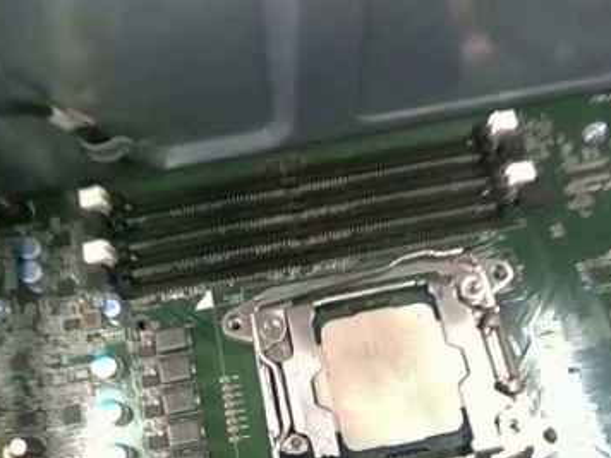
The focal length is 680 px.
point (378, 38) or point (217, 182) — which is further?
point (217, 182)

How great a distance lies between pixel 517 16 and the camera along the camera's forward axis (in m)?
0.215

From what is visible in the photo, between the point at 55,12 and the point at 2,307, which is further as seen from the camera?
the point at 2,307

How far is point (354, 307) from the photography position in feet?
0.768

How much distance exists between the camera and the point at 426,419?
0.219 m

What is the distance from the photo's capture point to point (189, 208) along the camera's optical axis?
0.824 feet

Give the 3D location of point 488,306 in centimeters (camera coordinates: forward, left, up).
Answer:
(23.4, -6.2, -2.6)

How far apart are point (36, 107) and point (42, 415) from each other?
10.4cm

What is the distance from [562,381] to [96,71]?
0.181m

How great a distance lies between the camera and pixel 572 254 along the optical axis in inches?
9.71

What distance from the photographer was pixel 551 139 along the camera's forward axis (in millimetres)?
263

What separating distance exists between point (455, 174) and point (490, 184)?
0.51 inches

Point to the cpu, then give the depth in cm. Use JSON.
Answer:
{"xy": [393, 364], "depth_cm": 22.5}

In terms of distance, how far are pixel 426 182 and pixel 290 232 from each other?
0.054 m

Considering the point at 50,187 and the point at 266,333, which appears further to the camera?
the point at 50,187

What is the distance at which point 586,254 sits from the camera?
0.247 meters

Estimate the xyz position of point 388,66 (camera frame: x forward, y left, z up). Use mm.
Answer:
(228, -28, 54)

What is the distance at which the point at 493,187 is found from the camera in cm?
24.9
